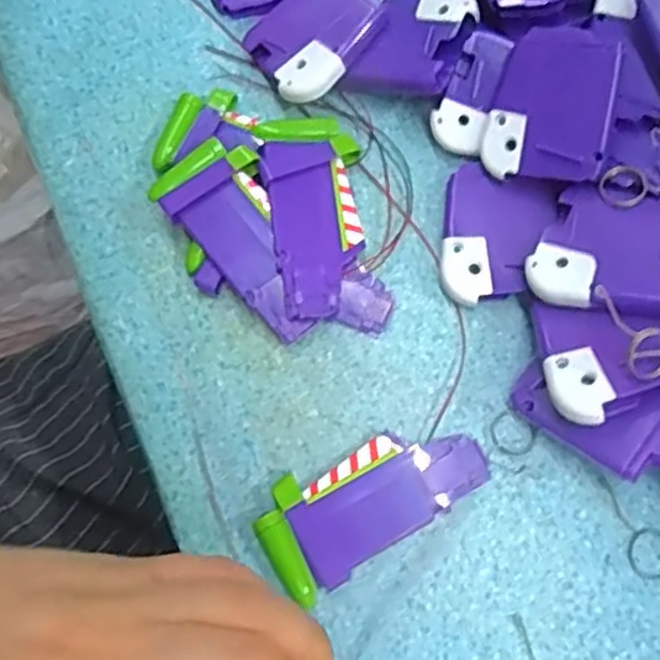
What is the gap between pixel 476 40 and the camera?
0.306 m

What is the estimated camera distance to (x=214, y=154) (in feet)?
1.030

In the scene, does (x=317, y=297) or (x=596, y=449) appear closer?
(x=596, y=449)

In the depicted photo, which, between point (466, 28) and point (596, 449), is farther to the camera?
point (466, 28)

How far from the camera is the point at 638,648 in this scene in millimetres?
283

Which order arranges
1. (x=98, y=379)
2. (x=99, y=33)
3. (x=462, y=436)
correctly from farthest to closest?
(x=98, y=379) → (x=99, y=33) → (x=462, y=436)

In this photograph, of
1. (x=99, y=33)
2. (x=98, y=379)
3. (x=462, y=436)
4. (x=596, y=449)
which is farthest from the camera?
(x=98, y=379)

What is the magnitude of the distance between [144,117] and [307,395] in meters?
0.150

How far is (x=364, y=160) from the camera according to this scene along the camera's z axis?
330 mm

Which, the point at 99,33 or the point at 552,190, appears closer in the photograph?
the point at 552,190

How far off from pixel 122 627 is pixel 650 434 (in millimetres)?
184

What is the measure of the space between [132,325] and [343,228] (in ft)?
0.326

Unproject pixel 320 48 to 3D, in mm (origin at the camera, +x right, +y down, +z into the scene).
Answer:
(-4, -125, 320)

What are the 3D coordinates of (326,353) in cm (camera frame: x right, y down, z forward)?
(-0.1, 0.9, 31.5)

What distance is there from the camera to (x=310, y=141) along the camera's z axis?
319mm

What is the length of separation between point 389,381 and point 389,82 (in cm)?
13.0

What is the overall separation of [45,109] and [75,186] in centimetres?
4.4

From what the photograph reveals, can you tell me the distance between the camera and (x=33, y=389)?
415 mm

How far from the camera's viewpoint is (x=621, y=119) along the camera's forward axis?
0.948ft

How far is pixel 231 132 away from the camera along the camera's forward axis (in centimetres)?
33.3

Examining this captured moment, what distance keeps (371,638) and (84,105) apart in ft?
0.867

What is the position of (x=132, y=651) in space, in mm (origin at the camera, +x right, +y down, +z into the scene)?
(-49, 81, 199)

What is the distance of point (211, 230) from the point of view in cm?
31.5
